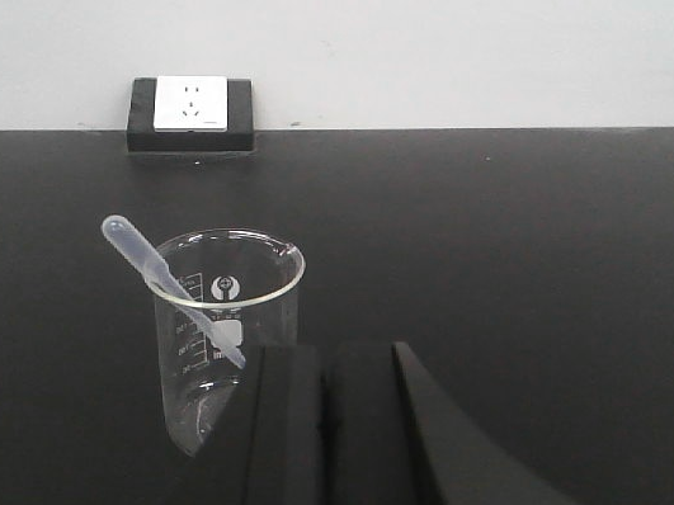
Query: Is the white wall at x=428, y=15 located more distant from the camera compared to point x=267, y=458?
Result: Yes.
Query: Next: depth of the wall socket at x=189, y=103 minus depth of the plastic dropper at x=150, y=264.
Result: That's about 47.7 centimeters.
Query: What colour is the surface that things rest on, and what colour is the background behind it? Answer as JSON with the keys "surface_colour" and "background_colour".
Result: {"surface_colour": "black", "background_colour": "white"}
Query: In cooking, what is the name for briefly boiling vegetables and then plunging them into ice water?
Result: Blanching
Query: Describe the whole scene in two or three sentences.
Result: A clear glass beaker with white markings stands on a black surface, with a translucent plastic dropper leaning inside it. Behind it, a white socket in a black housing sits against a pale wall. Dark, blurry gripper fingers reach in from the bottom edge.
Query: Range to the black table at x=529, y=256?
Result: Estimated at 53.2 centimeters.
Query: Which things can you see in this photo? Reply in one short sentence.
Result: There is a glass beaker, a plastic dropper, a power socket and a dark gripper.
